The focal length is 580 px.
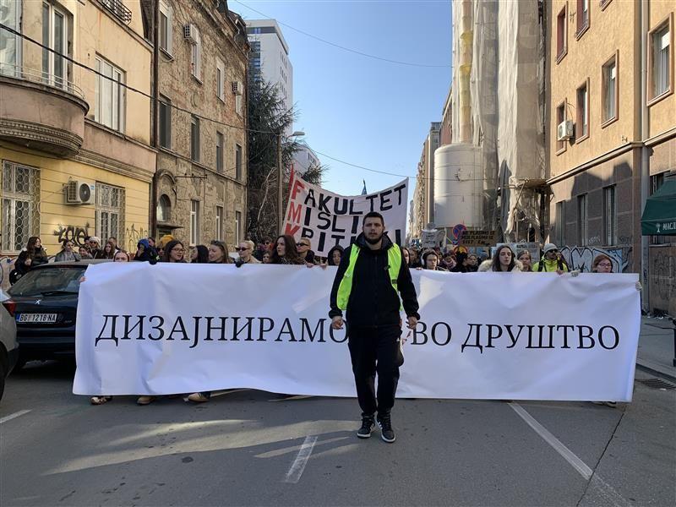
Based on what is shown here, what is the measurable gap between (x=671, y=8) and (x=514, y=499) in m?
14.0

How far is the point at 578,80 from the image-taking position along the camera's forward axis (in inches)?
775

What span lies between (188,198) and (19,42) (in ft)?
37.5

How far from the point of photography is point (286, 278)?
21.4 ft

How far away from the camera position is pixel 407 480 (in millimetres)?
4117

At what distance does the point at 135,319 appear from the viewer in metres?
6.35

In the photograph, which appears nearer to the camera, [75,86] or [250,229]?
[75,86]

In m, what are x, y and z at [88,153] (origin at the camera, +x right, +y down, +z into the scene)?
(-6.99, -2.80, 16.20)

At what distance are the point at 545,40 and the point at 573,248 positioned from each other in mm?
9719

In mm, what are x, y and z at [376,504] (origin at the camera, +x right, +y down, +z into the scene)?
(247, 1618, 3723)

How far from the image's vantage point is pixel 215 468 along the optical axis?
4.30 metres

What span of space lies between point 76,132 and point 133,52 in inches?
245

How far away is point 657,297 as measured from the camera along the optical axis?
14.2 m

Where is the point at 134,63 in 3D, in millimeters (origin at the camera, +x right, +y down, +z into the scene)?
(-6801, -6349, 19359)

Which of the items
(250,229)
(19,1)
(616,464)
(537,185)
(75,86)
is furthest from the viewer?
(250,229)

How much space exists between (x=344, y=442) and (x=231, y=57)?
2843 cm

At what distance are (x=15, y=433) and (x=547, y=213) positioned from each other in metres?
23.0

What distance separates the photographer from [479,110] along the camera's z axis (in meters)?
35.8

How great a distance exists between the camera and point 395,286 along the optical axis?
16.5ft

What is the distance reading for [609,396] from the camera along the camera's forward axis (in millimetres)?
6172

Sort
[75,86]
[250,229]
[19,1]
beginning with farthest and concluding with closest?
1. [250,229]
2. [75,86]
3. [19,1]

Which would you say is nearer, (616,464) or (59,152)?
(616,464)

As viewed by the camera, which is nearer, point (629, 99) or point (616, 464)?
point (616, 464)
